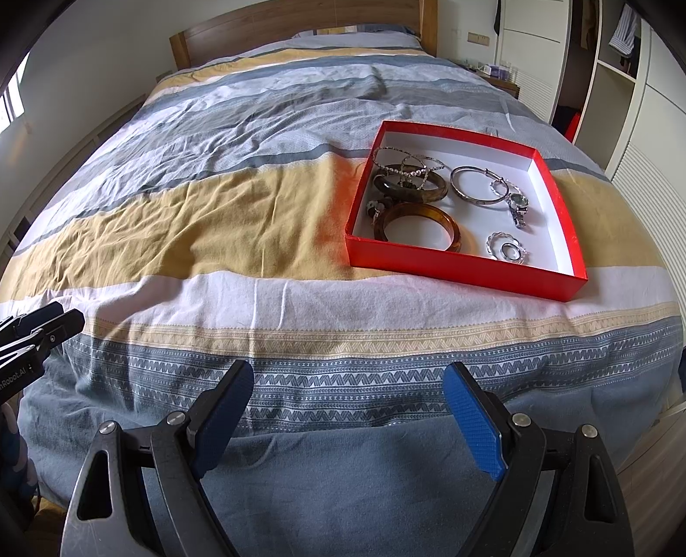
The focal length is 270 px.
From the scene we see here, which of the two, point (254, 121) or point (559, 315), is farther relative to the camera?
point (254, 121)

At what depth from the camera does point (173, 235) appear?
264 mm

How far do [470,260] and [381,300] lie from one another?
0.069m

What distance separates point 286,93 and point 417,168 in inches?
18.79

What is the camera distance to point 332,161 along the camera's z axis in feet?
0.943

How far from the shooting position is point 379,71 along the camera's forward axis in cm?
65.0

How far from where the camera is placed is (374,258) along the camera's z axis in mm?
202

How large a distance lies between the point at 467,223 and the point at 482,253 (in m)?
0.037

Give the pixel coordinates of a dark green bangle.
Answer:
(411,187)

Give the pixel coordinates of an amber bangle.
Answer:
(418,226)

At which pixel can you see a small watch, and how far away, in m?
(517,203), 0.223 m

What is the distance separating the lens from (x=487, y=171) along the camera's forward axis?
268 millimetres

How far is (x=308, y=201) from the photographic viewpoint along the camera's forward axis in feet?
0.869

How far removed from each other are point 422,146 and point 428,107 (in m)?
0.179

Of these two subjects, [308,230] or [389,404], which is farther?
[308,230]

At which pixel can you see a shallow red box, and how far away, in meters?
(455,264), 0.180 meters

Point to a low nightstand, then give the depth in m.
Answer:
[497, 82], 1.138 m

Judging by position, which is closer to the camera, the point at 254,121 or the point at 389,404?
the point at 389,404

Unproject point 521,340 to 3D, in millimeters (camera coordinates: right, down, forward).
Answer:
(122, 41, 150)

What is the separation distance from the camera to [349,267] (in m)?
0.216

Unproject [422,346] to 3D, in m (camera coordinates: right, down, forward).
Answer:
(0.052, 0.044, 0.165)

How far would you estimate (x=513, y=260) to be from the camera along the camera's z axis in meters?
0.206
